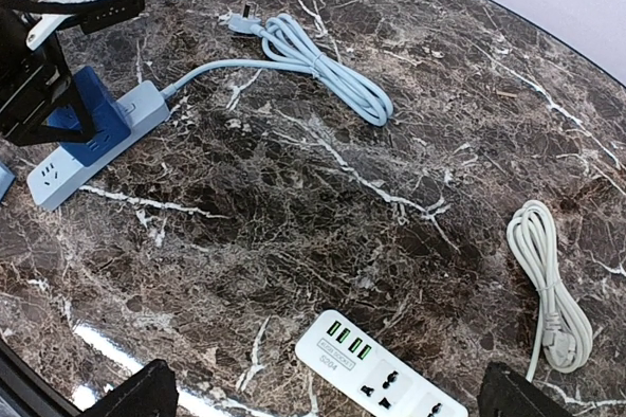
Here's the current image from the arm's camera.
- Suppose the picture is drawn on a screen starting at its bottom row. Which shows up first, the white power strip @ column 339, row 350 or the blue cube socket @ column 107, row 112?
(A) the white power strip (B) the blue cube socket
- (A) the white power strip
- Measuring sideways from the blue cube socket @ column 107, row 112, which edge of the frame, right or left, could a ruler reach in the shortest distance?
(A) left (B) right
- (A) left
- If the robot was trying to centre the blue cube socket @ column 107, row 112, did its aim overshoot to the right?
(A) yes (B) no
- (A) yes
